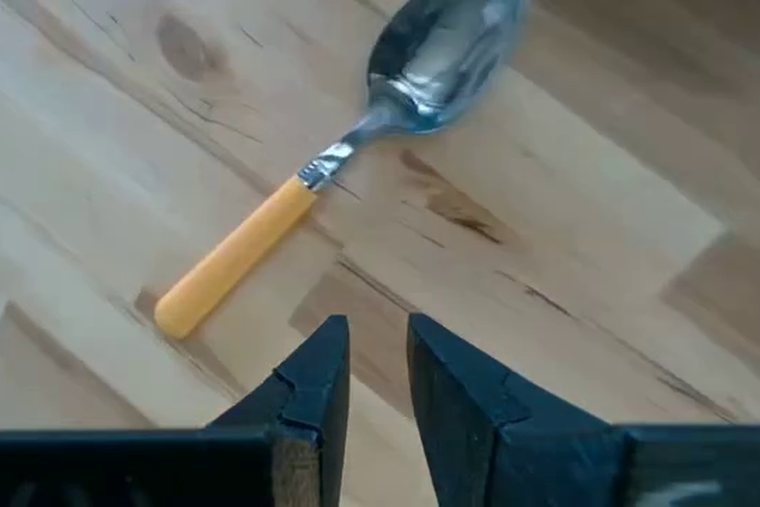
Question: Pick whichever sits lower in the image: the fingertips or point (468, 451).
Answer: Point (468, 451).

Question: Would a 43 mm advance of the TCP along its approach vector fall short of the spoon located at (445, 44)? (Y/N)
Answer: Y.

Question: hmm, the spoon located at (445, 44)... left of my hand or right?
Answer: Right.

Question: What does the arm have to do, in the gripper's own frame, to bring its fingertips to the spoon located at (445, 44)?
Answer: Right 25 mm; up 68 mm; forward 74 mm.

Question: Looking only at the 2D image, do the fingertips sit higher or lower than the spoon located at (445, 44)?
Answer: Lower.

